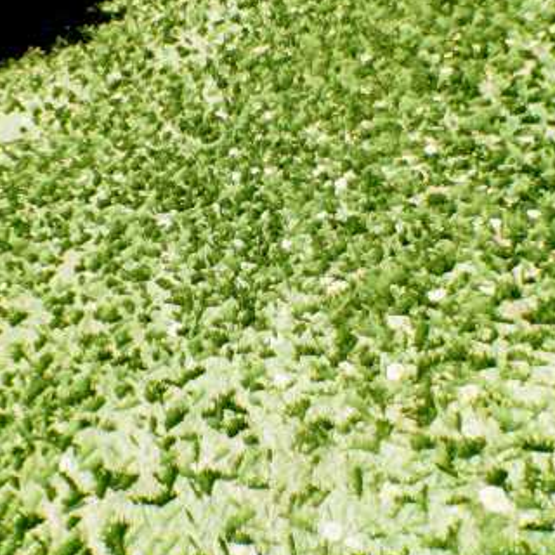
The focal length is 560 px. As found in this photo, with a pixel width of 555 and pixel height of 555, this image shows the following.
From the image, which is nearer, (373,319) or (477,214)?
(373,319)

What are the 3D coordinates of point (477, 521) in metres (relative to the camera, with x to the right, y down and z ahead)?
(0.63, 0.76, 1.93)

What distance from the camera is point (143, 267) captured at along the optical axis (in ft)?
10.7

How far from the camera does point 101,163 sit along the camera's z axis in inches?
169

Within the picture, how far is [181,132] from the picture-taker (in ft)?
14.2

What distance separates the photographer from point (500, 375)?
2.19 m

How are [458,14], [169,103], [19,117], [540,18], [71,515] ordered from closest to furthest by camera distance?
[71,515] < [540,18] < [458,14] < [169,103] < [19,117]

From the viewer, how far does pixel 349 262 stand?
291cm

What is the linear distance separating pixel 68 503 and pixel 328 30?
13.3 ft

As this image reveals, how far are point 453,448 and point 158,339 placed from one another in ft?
4.97

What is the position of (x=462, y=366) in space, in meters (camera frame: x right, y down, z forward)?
(0.71, 0.34, 2.30)

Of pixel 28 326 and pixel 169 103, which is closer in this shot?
pixel 28 326

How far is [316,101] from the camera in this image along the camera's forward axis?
3.93 m

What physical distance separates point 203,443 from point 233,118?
265cm

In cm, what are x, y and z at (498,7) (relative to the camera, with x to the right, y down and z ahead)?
(161, -198, 398)

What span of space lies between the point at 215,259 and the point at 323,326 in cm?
81

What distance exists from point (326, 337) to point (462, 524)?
959 millimetres

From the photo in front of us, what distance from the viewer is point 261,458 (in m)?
2.31

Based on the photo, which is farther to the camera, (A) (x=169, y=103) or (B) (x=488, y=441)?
(A) (x=169, y=103)

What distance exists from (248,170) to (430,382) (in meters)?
1.89

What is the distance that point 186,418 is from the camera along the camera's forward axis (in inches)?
97.7

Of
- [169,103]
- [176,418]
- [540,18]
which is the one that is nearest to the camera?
[176,418]

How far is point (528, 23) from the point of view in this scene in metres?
3.70
